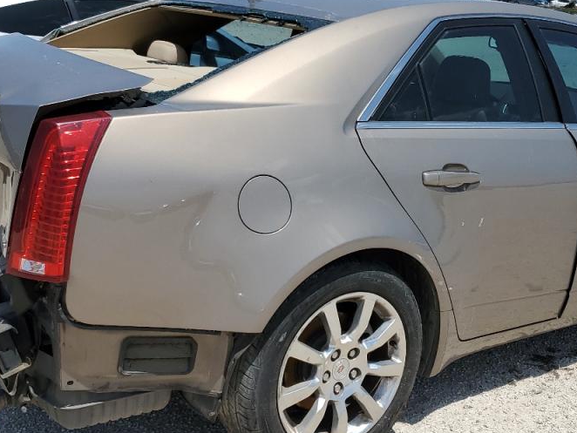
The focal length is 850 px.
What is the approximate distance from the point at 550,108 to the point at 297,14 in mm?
1111

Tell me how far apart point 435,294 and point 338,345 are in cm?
46

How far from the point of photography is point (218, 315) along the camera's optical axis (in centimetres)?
260

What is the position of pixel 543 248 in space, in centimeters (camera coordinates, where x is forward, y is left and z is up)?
(340, -104, -13)

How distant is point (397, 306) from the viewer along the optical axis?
2.99 m

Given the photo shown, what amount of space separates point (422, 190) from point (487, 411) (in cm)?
116

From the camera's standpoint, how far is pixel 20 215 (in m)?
2.53

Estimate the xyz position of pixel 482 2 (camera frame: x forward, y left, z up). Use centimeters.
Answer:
(365, -84, 93)

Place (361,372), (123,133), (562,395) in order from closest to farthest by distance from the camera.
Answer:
(123,133), (361,372), (562,395)

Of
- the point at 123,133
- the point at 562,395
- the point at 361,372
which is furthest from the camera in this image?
the point at 562,395

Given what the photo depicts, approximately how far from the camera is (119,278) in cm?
251

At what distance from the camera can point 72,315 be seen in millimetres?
2512

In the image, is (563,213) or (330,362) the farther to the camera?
(563,213)

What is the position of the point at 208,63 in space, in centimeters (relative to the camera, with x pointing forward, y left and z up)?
(346, 32, 62)

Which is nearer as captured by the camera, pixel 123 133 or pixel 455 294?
pixel 123 133

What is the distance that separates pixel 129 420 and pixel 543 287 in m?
1.75

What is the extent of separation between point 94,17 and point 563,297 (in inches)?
104

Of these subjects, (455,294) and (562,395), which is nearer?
(455,294)

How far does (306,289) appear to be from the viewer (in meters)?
2.75

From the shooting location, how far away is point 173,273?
2544 millimetres

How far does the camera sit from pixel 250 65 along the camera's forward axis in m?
2.87

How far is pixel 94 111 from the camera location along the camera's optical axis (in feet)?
8.33

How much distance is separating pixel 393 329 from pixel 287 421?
0.50m
